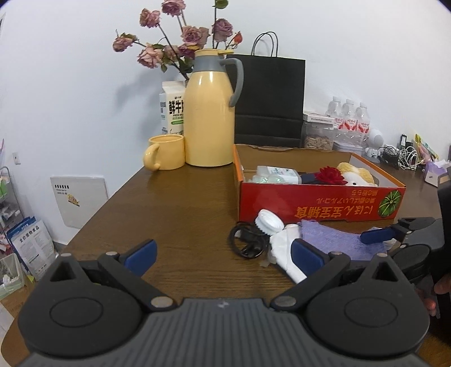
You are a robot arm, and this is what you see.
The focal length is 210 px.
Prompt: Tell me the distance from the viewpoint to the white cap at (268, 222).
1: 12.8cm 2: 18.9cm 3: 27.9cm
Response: 3: 27.9cm

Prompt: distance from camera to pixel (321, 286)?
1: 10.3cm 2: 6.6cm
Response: 2: 6.6cm

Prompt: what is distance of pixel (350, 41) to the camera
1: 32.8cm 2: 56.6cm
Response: 2: 56.6cm

